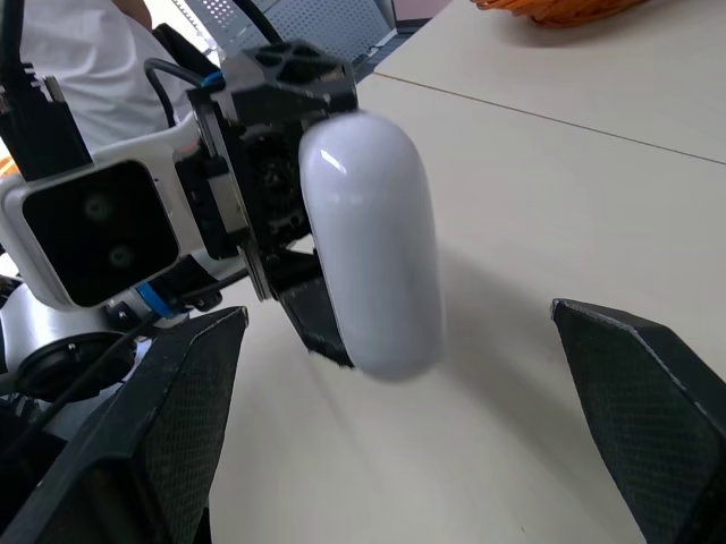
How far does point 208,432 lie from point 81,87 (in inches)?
38.63

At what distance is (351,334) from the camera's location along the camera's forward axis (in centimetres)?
8.3

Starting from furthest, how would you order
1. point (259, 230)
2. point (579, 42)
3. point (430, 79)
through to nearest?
point (430, 79) → point (579, 42) → point (259, 230)

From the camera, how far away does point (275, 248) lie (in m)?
0.154

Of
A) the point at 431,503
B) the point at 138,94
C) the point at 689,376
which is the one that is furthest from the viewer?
the point at 138,94

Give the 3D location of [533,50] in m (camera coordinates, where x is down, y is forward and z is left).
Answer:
(-0.228, 0.445, -0.172)

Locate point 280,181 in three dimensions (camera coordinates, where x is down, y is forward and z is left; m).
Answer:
(-0.031, 0.146, 0.028)

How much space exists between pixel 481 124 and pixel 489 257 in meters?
0.175

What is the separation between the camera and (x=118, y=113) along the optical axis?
85.9cm

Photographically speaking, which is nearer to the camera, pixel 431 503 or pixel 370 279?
pixel 370 279

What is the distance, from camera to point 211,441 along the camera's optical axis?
0.078m

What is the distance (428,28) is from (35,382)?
25.65 inches

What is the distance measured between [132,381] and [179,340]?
11 millimetres

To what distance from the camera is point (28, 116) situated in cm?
12.8

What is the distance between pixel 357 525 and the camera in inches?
9.34

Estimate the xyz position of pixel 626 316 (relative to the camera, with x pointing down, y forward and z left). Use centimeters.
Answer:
(0.8, 8.1, -4.8)

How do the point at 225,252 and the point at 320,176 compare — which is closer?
the point at 320,176

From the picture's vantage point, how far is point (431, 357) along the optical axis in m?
0.086

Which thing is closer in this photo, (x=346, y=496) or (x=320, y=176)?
(x=320, y=176)

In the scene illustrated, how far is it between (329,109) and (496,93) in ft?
1.324

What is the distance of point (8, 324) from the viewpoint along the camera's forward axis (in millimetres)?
279

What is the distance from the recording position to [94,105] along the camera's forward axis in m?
0.843

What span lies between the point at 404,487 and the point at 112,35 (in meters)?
0.981
